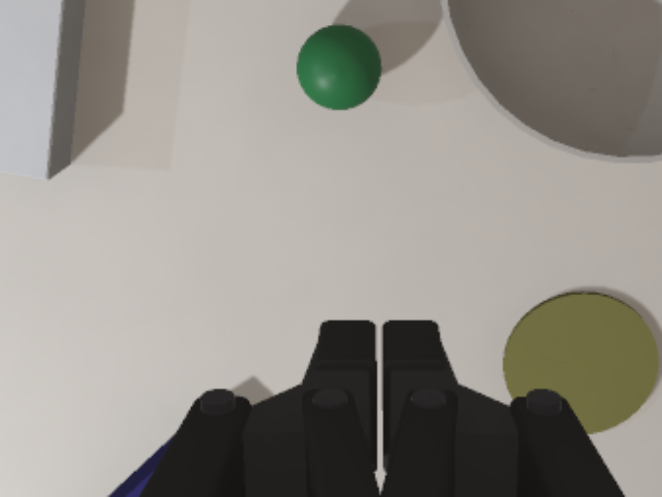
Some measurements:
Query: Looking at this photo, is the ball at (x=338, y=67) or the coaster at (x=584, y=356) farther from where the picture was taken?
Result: The coaster
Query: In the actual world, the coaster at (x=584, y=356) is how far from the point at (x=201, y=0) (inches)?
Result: 11.3 inches
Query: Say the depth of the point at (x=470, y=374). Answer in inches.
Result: 20.5 inches
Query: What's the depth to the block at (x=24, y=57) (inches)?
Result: 17.3 inches
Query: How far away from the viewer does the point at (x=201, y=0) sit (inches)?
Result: 18.1 inches
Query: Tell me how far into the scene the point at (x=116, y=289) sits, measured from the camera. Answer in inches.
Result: 20.3 inches
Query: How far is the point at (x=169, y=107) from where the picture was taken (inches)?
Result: 18.9 inches
